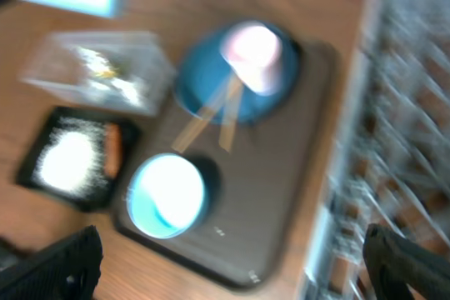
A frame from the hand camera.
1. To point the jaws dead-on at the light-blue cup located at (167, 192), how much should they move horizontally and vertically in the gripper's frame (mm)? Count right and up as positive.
[-101, -180]
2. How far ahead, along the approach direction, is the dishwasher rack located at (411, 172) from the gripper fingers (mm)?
215
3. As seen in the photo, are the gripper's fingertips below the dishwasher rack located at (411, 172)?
yes
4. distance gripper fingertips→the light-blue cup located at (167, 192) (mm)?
368
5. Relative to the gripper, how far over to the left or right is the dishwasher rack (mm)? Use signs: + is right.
223
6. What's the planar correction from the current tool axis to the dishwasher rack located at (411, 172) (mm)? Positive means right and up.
[223, -90]
